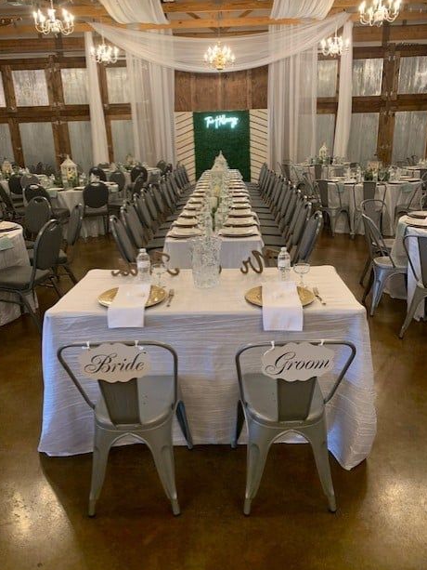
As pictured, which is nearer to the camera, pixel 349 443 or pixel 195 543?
pixel 195 543

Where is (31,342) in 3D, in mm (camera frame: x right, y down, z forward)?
(-1458, 460, 3670)

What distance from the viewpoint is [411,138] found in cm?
1125

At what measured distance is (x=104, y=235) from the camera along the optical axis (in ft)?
24.5

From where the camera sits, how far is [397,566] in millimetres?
1713

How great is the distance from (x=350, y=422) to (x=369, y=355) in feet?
1.12

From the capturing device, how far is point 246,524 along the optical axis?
1.92m

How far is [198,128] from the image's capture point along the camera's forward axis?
38.4 ft

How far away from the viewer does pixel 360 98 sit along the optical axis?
11.0 m

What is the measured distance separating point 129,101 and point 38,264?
8.88m

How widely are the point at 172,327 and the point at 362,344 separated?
0.85 meters

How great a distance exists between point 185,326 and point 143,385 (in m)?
0.33

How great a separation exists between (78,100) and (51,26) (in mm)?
5136

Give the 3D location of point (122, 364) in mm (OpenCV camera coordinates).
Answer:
(-336, 290, 1685)

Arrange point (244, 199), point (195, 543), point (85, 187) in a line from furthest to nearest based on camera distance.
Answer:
point (85, 187), point (244, 199), point (195, 543)

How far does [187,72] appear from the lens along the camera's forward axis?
11.1m

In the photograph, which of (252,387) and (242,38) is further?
(242,38)

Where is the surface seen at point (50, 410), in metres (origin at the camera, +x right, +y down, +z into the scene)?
(-0.79, 0.60, 2.22)

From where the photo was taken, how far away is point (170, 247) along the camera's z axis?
3806 millimetres

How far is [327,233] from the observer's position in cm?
718

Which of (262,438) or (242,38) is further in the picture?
(242,38)

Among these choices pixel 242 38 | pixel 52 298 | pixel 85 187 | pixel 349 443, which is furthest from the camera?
pixel 242 38

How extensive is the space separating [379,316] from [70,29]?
681 centimetres
